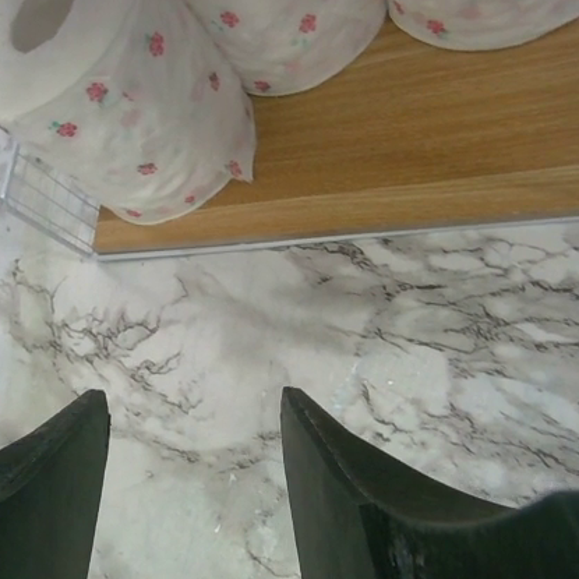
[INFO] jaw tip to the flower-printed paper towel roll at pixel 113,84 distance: 15.5cm.
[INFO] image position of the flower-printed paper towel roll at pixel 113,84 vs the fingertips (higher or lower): Higher.
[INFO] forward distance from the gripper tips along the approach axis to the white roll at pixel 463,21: 18.9cm.
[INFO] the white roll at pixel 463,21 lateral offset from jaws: Right by 12.3cm.
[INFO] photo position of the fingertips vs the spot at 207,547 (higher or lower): Higher.
